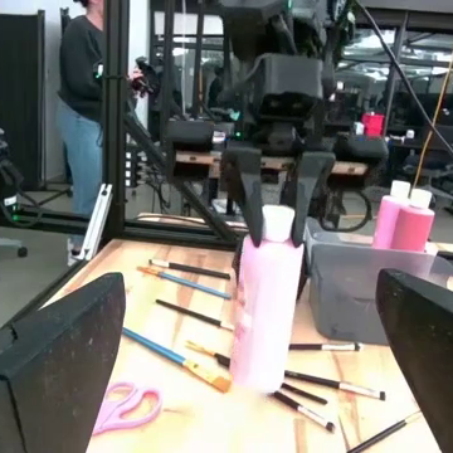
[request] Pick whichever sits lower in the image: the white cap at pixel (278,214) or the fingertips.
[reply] the fingertips
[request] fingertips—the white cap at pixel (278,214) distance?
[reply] 8.3 in
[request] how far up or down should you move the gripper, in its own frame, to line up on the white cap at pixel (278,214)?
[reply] 1.8 in down
